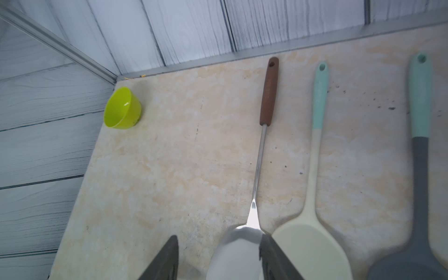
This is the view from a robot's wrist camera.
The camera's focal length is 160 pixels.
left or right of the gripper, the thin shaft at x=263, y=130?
Right
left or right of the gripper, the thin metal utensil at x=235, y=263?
Right
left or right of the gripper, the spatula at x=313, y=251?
Right
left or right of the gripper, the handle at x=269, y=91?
Right
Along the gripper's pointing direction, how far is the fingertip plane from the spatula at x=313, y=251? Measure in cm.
6.3 centimeters
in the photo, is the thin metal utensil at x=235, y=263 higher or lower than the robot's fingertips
Lower
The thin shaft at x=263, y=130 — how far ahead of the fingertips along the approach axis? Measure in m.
0.190 meters
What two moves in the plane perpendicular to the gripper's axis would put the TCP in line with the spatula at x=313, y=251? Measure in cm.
Right by 11.7 centimeters and down by 11.0 centimeters
